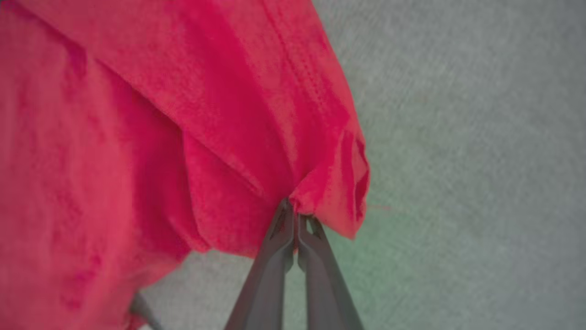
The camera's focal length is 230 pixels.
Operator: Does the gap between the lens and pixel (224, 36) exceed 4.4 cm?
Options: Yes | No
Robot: Yes
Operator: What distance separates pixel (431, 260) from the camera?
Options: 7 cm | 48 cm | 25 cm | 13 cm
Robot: 13 cm
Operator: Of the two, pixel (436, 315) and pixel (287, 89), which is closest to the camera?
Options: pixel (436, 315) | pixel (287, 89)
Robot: pixel (287, 89)
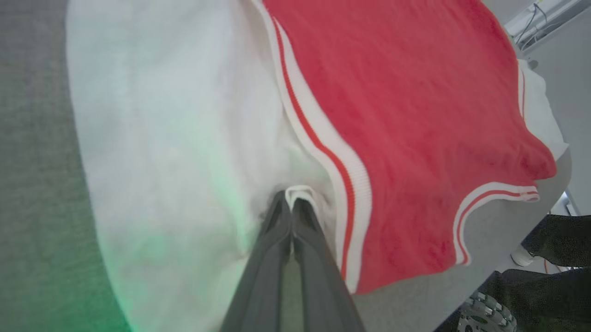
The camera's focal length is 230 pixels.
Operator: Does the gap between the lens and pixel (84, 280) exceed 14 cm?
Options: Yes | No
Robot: No
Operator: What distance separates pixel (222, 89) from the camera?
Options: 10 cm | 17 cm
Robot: 10 cm
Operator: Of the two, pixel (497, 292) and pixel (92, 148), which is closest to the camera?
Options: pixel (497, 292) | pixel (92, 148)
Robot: pixel (92, 148)
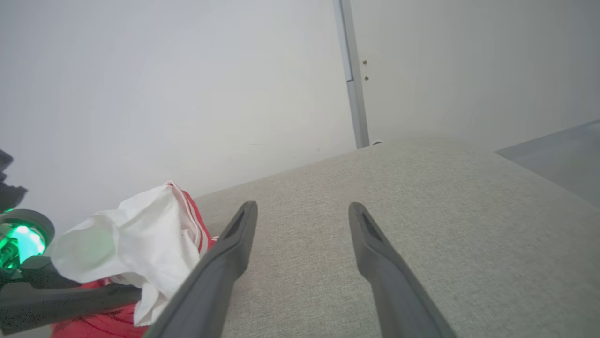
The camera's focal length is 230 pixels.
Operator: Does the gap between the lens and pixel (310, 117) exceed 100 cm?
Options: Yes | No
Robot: No
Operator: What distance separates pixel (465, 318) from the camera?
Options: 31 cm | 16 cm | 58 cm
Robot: 16 cm
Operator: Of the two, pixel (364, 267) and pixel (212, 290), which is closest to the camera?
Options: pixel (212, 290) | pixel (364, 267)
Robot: pixel (212, 290)
